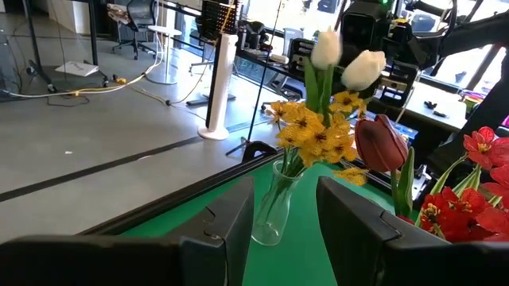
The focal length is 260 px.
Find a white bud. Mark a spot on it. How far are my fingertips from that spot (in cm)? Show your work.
Where the fingertips would meet: at (281, 190), depth ≈ 11.0 cm
White bud: at (363, 71), depth ≈ 29.5 cm
Ahead = object depth - fingertip depth = 29.5 - 11.0 = 18.5 cm
Right of the fingertips ≈ 11.2 cm
Down from the fingertips ≈ -10.5 cm
Total distance = sqrt(ahead^2 + right^2 + down^2) = sqrt(18.5^2 + 11.2^2 + (-10.5)^2) = 24.0 cm
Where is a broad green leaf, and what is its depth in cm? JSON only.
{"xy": [313, 92], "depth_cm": 27.5}
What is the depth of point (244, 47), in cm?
247.5
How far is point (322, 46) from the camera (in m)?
0.253
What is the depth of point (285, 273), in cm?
40.7
